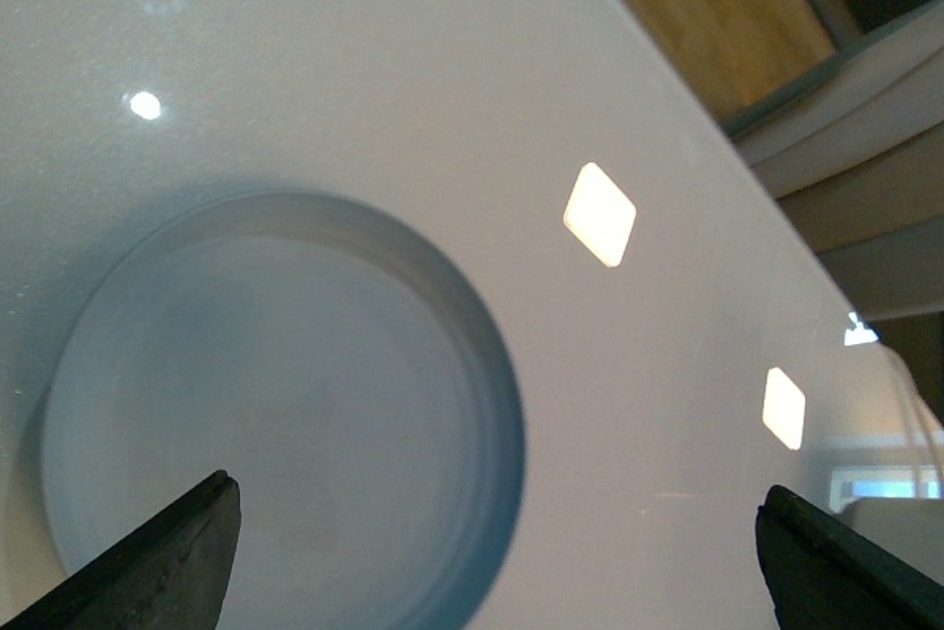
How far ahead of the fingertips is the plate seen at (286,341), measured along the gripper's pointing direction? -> approx. 6.4 in
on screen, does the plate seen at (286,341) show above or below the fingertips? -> above
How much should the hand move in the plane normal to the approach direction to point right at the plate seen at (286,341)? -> left by 2.9 in and down by 2.2 in
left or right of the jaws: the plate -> left
